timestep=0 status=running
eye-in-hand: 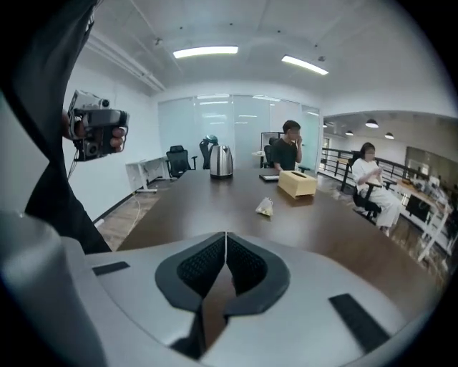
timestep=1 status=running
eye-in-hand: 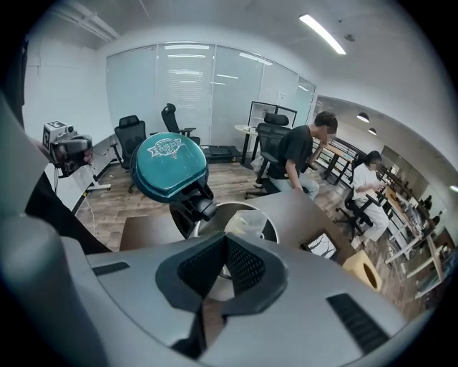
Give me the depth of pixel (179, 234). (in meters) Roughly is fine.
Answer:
0.3 meters
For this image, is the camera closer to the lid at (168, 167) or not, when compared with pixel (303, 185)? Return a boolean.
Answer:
true
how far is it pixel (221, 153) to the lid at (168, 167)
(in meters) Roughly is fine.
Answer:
2.2 meters
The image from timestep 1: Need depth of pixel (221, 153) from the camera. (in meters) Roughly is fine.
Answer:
2.2 meters
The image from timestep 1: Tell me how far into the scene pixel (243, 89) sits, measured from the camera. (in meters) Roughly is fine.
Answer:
1.9 meters
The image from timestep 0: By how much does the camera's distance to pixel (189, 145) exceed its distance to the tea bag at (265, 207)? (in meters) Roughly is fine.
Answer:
2.6 meters
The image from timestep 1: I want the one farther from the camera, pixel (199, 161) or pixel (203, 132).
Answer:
pixel (203, 132)
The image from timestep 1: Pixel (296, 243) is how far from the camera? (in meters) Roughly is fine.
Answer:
0.3 meters
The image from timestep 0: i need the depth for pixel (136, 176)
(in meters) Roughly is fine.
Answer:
2.2 meters
